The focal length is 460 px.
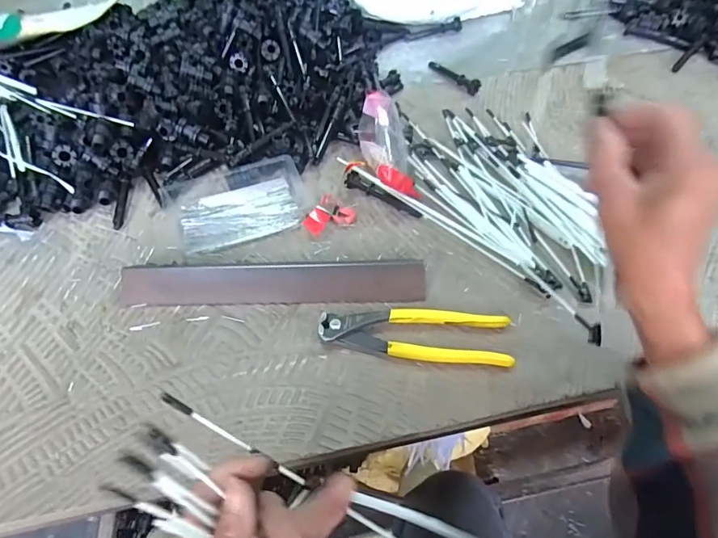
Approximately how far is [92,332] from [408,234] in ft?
1.047

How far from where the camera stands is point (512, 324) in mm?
410

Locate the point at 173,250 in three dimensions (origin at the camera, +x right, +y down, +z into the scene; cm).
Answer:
(-19.2, -1.9, 47.4)

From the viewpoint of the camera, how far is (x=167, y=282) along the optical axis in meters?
0.431

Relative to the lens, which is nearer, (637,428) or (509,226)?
(637,428)

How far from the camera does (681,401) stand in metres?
0.268

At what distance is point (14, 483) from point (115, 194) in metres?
0.302

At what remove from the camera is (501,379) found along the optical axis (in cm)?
37.8

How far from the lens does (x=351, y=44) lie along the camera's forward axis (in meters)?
0.681

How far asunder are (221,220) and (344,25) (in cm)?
36.5

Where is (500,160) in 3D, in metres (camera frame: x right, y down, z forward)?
(0.165, -0.126, 0.530)

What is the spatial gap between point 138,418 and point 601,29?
2.821 ft

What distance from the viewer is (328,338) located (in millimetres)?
393

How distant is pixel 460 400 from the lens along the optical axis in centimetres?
37.2

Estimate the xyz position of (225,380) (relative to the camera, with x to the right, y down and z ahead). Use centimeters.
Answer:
(-11.2, 9.4, 38.4)

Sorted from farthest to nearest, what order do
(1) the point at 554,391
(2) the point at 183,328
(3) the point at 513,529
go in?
(3) the point at 513,529 > (2) the point at 183,328 > (1) the point at 554,391

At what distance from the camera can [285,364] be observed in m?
0.393

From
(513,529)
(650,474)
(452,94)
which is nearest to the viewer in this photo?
(650,474)

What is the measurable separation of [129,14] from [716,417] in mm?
764

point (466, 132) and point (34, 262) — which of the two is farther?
point (466, 132)

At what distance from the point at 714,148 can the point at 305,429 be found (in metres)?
0.590

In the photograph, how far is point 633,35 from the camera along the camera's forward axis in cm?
74.3

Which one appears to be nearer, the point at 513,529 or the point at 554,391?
the point at 554,391
